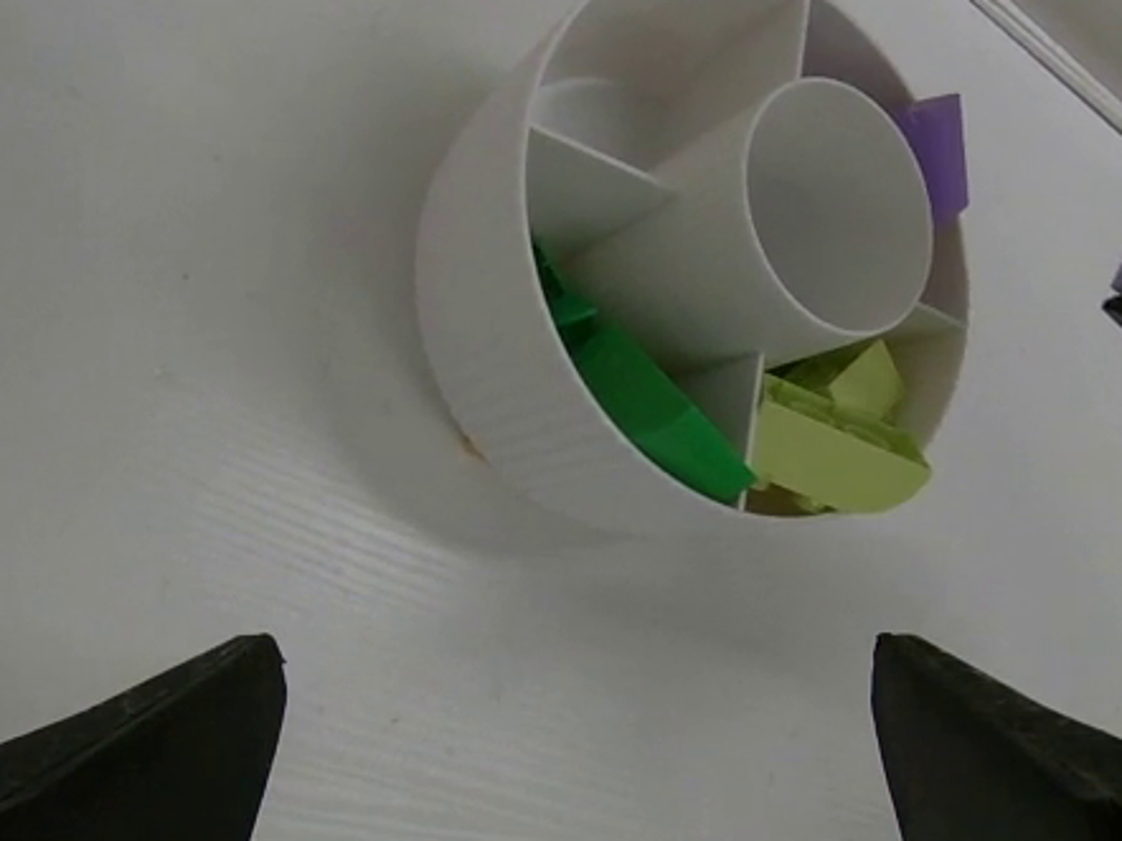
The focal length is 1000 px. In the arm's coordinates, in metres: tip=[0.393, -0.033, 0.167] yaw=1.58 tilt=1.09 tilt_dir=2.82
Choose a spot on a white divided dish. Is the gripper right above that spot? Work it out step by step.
White divided dish: at (633, 115)
Spot straight below the gripper: (303, 654)
Gap right in the picture ≈ 0.092 m
Gap up in the picture ≈ 0.171 m
Picture right, in the arm's axes = (cos(yaw), sin(yaw)) = (cos(1.58), sin(1.58)) = (-0.009, 1.000)
Picture up, in the arm's axes = (-sin(yaw), cos(yaw)) = (-1.000, -0.009)
Move = gap right × picture right + gap up × picture up = 0.092 × (-0.009, 1.000) + 0.171 × (-1.000, -0.009) = (-0.172, 0.090) m
Target = tip + move = (0.393, -0.033) + (-0.172, 0.090) = (0.221, 0.057) m
Distance to move = √((-0.172)² + 0.090²) = 0.194 m
Lined up (within 0.02 m)? 0.194 ≥ 0.02, so no
